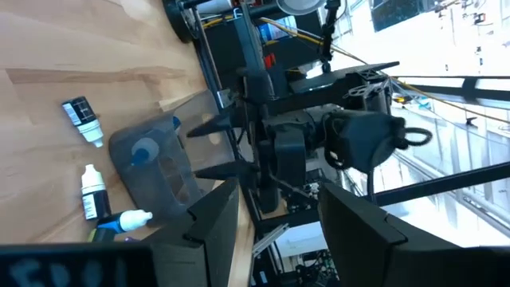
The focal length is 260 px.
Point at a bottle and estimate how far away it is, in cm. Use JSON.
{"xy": [94, 198], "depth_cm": 18.4}
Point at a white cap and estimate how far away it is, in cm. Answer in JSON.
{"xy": [133, 219], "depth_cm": 19.0}
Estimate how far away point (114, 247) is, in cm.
3.5
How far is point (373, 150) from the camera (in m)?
0.233
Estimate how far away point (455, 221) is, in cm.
274.3
